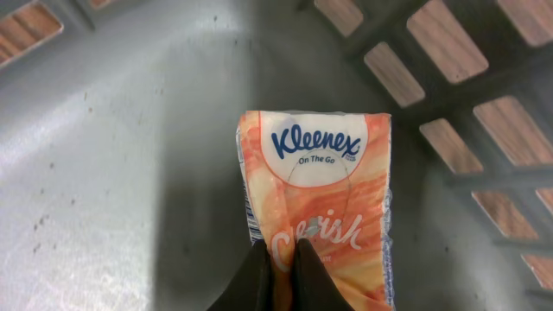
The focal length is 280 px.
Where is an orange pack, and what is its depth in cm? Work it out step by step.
Position in the image: (314, 155)
Endpoints: (246, 212), (388, 210)
Size in the image = sqrt((388 - 246)^2 + (212 - 210)^2) = 142 px
True size: about 4.3 cm
Depth = focal length * true size / size in the image = 280 * 4.3 / 142 = 8.5 cm
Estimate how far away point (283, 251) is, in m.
0.079
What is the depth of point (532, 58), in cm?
7.1
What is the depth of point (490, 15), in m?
0.072
